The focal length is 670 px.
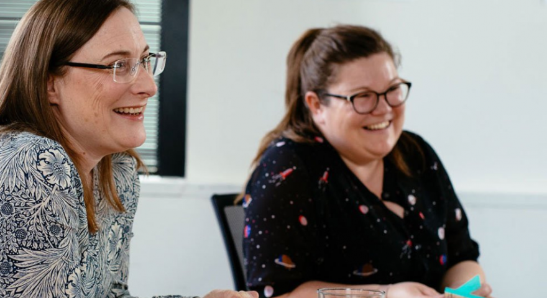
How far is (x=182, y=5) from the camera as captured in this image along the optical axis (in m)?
2.87

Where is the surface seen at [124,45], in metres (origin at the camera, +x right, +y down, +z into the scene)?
(-0.29, -0.21, 1.33)

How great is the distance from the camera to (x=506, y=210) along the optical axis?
2799 mm

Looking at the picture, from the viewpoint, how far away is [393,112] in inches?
76.5

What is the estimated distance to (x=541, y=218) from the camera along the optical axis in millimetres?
2803

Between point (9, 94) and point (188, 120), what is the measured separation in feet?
5.14

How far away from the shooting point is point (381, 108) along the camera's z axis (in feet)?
6.26

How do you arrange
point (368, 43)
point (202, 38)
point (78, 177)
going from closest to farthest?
point (78, 177) → point (368, 43) → point (202, 38)

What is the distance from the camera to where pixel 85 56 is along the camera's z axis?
1281mm

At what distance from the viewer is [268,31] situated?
2768 millimetres

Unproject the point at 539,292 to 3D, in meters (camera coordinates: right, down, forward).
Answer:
(1.12, 0.60, 2.83)

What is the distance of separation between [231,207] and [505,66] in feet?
4.83

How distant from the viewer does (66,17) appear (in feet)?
4.13

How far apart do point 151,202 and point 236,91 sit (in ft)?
1.91

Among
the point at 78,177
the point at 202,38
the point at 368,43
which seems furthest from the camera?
the point at 202,38

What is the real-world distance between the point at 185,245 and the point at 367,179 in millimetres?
1101

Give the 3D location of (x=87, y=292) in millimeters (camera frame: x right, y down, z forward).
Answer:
(-375, 289, 1359)

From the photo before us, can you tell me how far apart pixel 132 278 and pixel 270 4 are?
1277mm

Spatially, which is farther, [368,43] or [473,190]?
[473,190]

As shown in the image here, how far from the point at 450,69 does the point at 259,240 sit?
1442 millimetres

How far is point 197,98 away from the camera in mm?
2785

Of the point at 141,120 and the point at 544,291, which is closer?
the point at 141,120

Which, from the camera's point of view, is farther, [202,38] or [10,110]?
[202,38]
